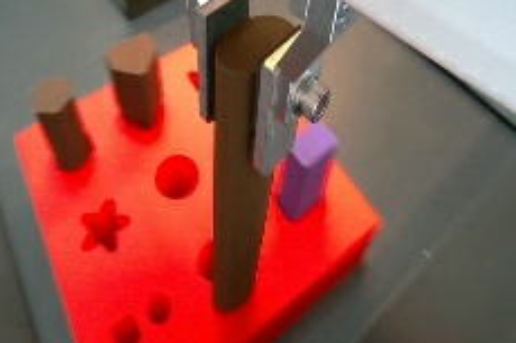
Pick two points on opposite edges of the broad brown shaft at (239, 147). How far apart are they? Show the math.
Physical size ≈ 14.9 cm
Opposite edges: (217, 305), (258, 16)
Size in the image = √((258 − 217)² + (305 − 16)²) = 292 px
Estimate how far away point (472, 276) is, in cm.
30.8
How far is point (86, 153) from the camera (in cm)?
30.1
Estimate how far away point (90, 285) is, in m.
0.25
